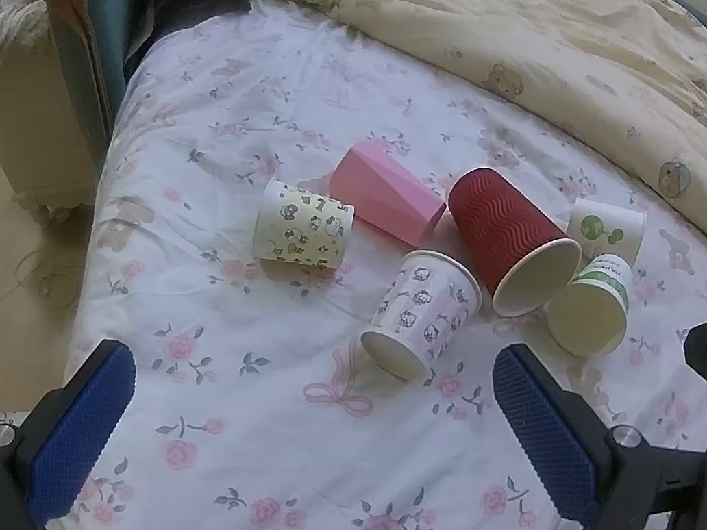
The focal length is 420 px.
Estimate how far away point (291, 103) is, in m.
0.523
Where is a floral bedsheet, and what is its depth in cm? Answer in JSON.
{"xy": [281, 503], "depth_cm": 21.2}
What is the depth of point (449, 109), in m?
0.558
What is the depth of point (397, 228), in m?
0.363
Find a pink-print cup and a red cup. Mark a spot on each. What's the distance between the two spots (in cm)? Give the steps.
Pink-print cup: at (433, 296), depth ≈ 26.8 cm
Red cup: at (525, 259), depth ≈ 28.0 cm
Offset in the image plane ≈ 7.8 cm
Depth offset = 28.0 − 26.8 = 1.2 cm
Total distance = √(offset in the image plane² + depth offset²) = √(7.8² + 1.2²) = 7.9 cm
